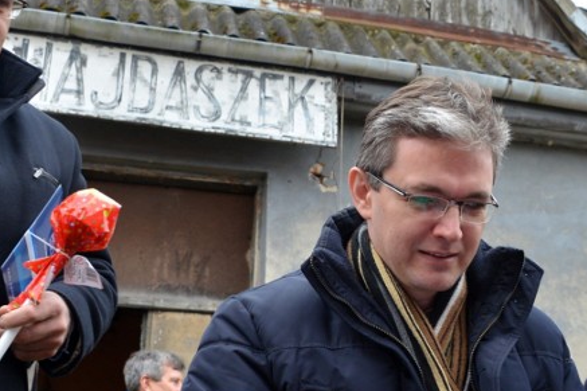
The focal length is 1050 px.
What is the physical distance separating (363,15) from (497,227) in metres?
1.99

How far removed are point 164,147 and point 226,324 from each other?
4.30m

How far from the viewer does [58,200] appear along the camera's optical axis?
2.66m

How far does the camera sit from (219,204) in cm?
680

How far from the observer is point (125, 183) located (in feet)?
21.9

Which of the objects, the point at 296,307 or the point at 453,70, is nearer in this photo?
the point at 296,307

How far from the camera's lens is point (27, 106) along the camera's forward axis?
2.95m

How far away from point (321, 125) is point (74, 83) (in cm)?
147

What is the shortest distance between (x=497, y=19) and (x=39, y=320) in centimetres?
630

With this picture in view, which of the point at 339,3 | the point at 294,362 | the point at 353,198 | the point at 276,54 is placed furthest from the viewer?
the point at 339,3

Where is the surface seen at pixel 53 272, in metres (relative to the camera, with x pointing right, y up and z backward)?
(-0.57, -0.18, -2.52)

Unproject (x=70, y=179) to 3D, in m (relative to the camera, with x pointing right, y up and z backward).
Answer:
(-0.62, 0.04, -2.99)

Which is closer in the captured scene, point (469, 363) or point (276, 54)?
point (469, 363)

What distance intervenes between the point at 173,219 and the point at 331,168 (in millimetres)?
1049

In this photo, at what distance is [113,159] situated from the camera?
21.3ft

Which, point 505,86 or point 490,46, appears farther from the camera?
point 490,46

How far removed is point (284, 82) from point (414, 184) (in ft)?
13.5

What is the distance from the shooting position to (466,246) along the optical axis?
2423 mm

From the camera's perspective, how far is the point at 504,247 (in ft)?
8.13

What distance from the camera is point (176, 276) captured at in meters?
6.65

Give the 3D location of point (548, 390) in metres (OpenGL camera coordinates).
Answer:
(0.60, -0.46, -2.43)

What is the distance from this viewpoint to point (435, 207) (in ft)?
7.89

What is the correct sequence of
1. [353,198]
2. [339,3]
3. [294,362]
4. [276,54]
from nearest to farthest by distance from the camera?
[294,362] → [353,198] → [276,54] → [339,3]
